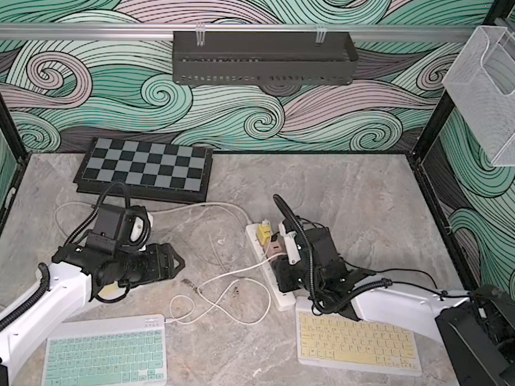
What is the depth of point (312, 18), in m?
0.970
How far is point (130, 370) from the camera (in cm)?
83.8
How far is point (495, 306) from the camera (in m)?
0.482
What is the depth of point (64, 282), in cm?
55.8
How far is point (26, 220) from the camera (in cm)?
109.2
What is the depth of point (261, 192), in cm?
115.7
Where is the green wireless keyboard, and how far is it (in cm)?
(131, 352), 86.5 cm
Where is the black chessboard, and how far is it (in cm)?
(148, 167), 115.7 cm
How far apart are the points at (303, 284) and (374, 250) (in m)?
0.342
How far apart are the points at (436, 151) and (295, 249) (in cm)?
71.5
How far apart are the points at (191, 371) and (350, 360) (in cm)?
32.5
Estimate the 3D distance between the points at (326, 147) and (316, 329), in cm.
58.4
